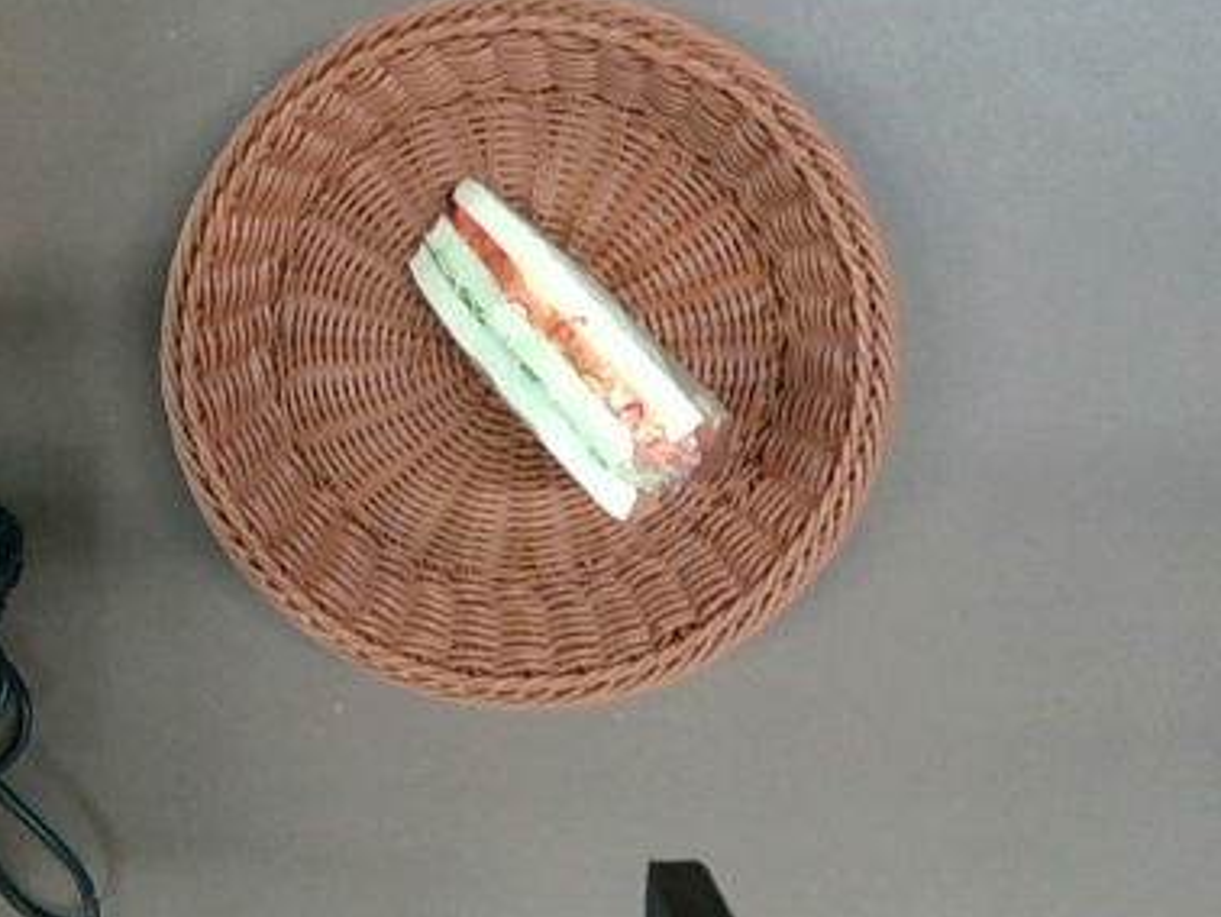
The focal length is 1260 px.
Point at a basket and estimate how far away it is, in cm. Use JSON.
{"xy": [366, 476], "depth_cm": 56.0}
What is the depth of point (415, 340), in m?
0.543
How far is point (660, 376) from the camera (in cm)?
43.6
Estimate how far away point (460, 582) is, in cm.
56.8
